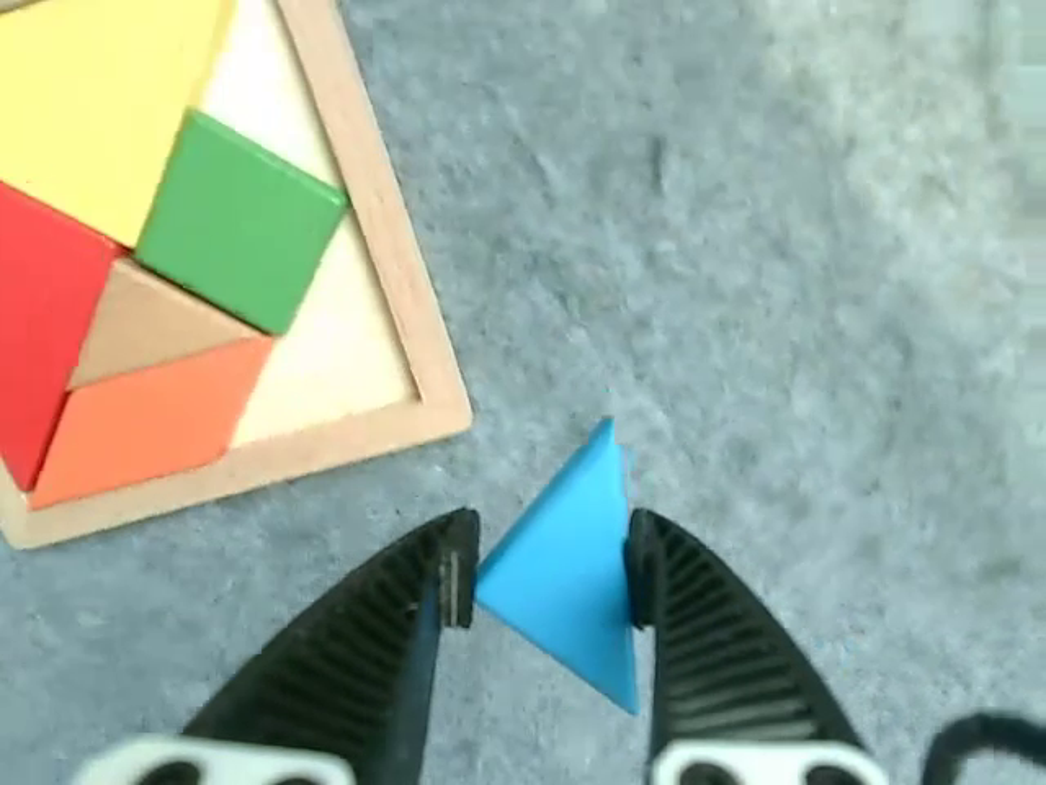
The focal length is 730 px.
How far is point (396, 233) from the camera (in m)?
0.17
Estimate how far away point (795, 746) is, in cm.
7.6
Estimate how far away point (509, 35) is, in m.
0.16
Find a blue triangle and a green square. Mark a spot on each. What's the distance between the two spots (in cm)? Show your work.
Blue triangle: at (553, 581), depth ~ 11.9 cm
Green square: at (241, 224), depth ~ 16.4 cm
Gap across the image ~ 9.6 cm
Depth gap = 16.4 - 11.9 = 4.5 cm
Distance = sqrt(gap across the image**2 + depth gap**2) = sqrt(9.6**2 + 4.5**2) = 10.6 cm
